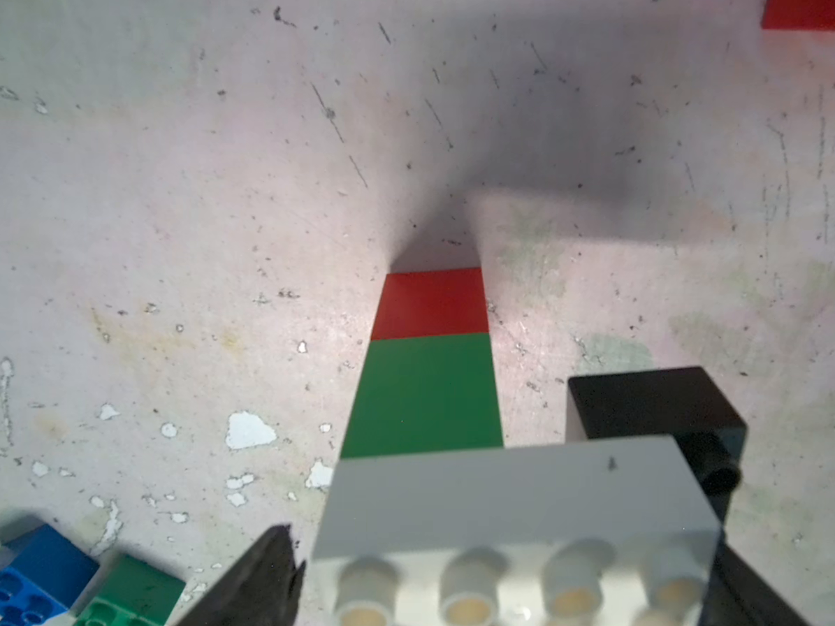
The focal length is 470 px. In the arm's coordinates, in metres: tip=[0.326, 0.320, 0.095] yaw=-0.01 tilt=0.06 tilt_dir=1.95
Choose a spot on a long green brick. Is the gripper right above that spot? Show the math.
Long green brick: at (124, 617)
Going straight down, the gripper lands at: (481, 324)
Error right in the picture ≈ -0.159 m
Error up in the picture ≈ -0.133 m
Picture right, in the arm's axes = (cos(yaw), sin(yaw)) = (cos(-0.01), sin(-0.01)) = (1.000, -0.010)
Picture up, in the arm's axes = (-sin(yaw), cos(yaw)) = (0.010, 1.000)
Move = error right × picture right + error up × picture up = -0.159 × (1.000, -0.010) + (-0.133) × (0.010, 1.000) = (-0.160, -0.131) m
Target = tip + move = (0.326, 0.320) + (-0.160, -0.131) = (0.166, 0.189) m
Length of the move = √((-0.160)² + (-0.131)²) = 0.207 m
Lined up (within 0.02 m)? 0.207 ≥ 0.02, so no
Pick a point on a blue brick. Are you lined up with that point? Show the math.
Blue brick: at (31, 579)
Going straight down, the gripper lands at: (481, 324)
Error right in the picture ≈ -0.191 m
Error up in the picture ≈ -0.109 m
Picture right, in the arm's axes = (cos(yaw), sin(yaw)) = (cos(-0.01), sin(-0.01)) = (1.000, -0.010)
Picture up, in the arm's axes = (-sin(yaw), cos(yaw)) = (0.010, 1.000)
Move = error right × picture right + error up × picture up = -0.191 × (1.000, -0.010) + (-0.109) × (0.010, 1.000) = (-0.192, -0.107) m
Target = tip + move = (0.326, 0.320) + (-0.192, -0.107) = (0.134, 0.213) m
Length of the move = √((-0.192)² + (-0.107)²) = 0.220 m
Lined up (within 0.02 m)? 0.220 ≥ 0.02, so no
